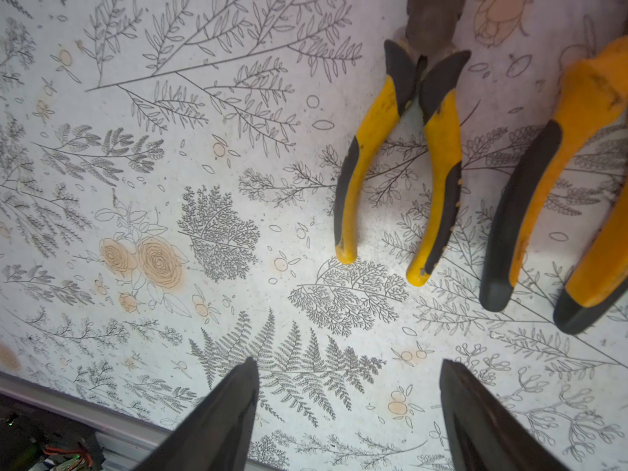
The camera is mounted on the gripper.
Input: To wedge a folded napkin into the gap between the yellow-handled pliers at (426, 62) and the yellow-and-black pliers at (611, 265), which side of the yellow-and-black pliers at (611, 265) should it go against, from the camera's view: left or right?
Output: left
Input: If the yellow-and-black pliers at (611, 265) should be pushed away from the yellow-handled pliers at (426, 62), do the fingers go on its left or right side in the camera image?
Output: left
